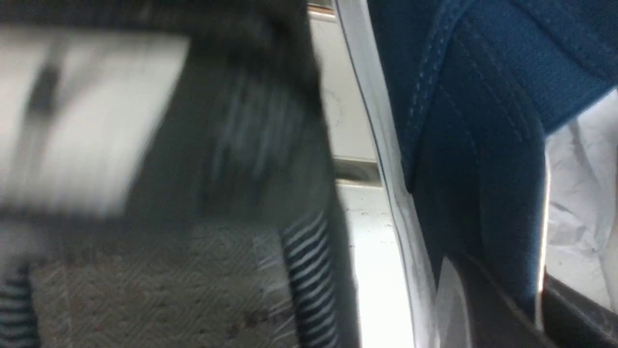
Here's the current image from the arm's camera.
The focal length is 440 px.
Relative to the camera, is point column 372, row 250 nearer than point column 570, row 305?
nope
Please tell me whether point column 501, row 259 or point column 377, row 199 is farther from the camera. Tell me briefly.
Point column 377, row 199, I'd say.
Determine the distance from point column 377, row 199 to point column 465, row 270. In centimeters, please. Tell me briefly.
Estimated: 13.4 cm.
How far apart are point column 372, row 250 and point column 504, row 306 in real space, point to point, in centimeters? Tell me briefly.
roughly 13.9 cm
